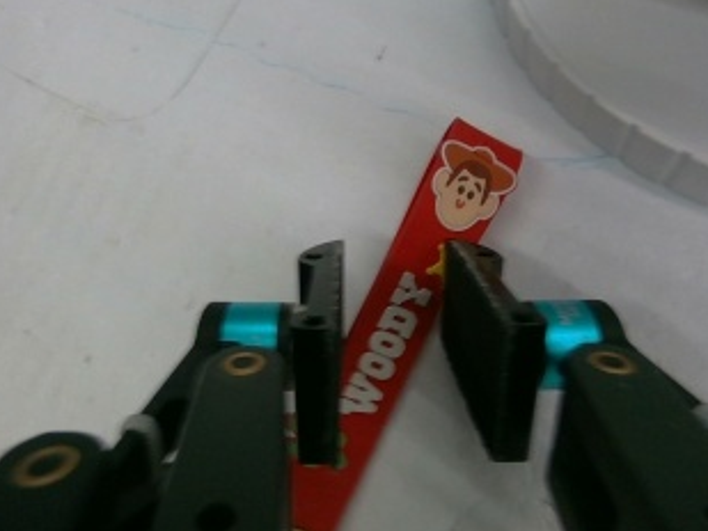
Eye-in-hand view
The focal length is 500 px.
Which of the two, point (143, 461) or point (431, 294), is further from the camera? Point (431, 294)
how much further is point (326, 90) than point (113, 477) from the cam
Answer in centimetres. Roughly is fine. 8 cm
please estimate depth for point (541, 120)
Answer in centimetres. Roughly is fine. 11 cm
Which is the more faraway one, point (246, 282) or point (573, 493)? Point (246, 282)
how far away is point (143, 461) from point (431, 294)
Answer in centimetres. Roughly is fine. 6 cm
